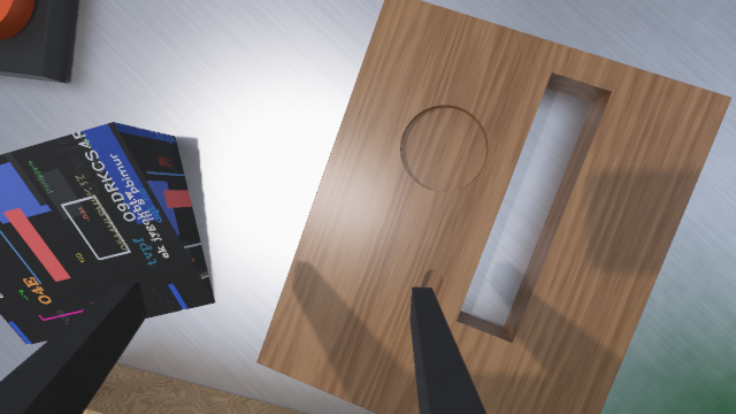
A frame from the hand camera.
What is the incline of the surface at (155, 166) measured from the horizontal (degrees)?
About 90 degrees.
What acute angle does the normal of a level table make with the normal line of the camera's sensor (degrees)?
About 8 degrees.
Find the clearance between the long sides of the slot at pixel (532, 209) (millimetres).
About 25 mm.
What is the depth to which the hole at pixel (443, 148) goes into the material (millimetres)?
About 6 mm.
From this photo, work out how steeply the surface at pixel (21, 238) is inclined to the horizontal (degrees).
About 28 degrees.
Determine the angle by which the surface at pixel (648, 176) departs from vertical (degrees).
About 90 degrees.
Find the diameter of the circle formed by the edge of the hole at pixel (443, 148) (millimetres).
About 36 mm.
